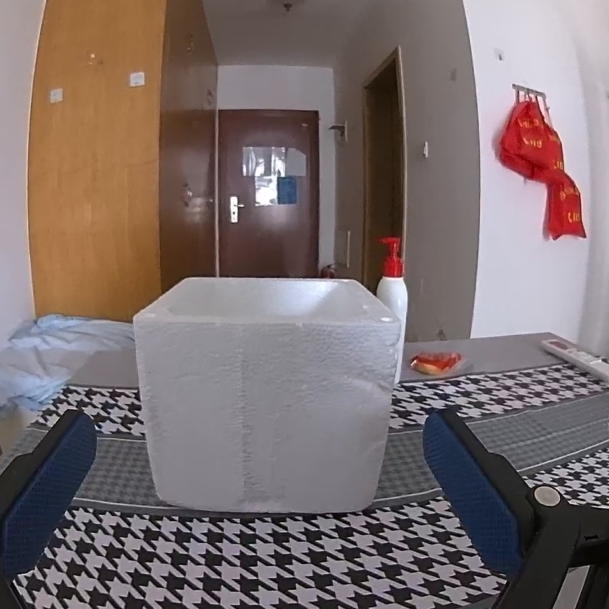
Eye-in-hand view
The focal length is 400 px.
### Would you mind estimating how wide the white foam box is (centimetres)? Round it.
around 17 cm

### Can you tell how far the white foam box is from the camera (centimetres)? Round it.
around 25 cm

